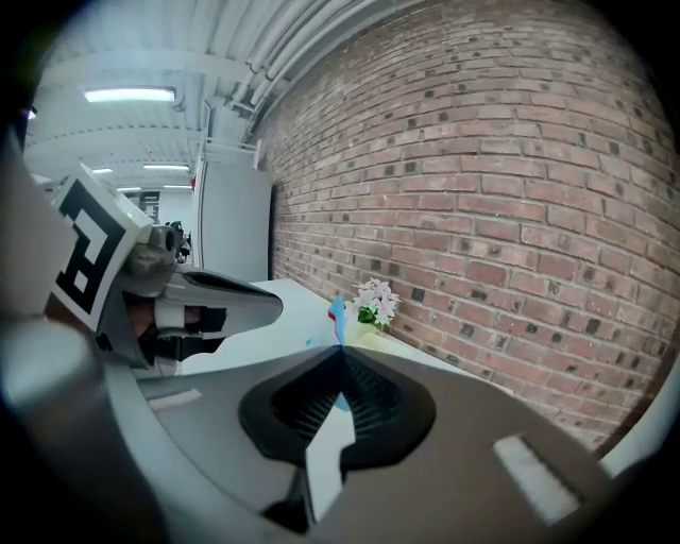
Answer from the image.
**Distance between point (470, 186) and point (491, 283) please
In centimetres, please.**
It comes to 26.2 cm.

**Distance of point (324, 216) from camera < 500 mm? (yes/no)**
No.

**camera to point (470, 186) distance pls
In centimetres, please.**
It's about 33.7 cm away.

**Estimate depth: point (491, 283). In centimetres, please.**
Its depth is about 32.7 cm.

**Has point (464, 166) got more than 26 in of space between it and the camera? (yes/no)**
No.

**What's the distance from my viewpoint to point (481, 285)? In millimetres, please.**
Depth: 345 mm.

